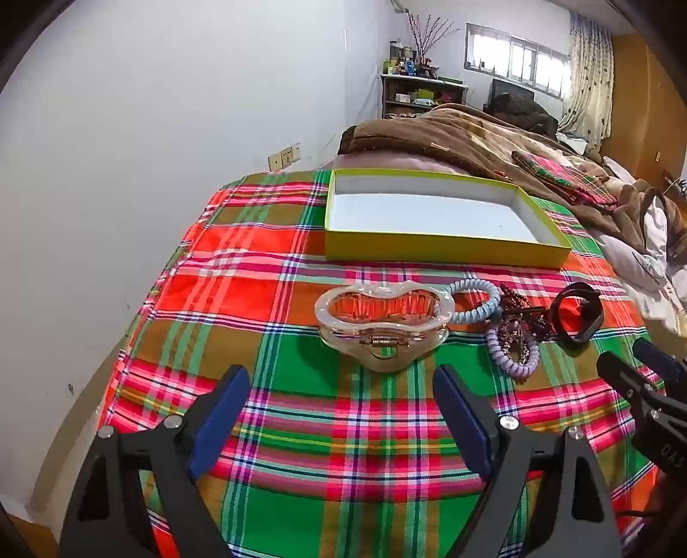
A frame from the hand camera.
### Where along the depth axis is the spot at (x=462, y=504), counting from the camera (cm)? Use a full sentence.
The depth of the spot at (x=462, y=504) is 10.2 cm.

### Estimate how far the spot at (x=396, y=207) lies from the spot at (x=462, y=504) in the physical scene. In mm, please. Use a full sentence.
In the real scene, the spot at (x=462, y=504) and the spot at (x=396, y=207) are separated by 302 mm, point to point.

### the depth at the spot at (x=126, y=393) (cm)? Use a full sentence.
Along the camera's viewing axis, the spot at (x=126, y=393) is 14.5 cm out.

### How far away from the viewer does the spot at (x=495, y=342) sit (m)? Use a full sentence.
The distance between the lens and the spot at (x=495, y=342) is 0.164 m.

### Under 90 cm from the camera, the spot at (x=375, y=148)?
Yes

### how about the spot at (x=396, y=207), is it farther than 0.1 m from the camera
Yes

